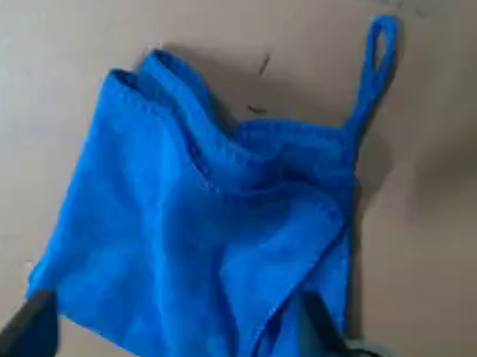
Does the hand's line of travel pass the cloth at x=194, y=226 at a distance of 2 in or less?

yes

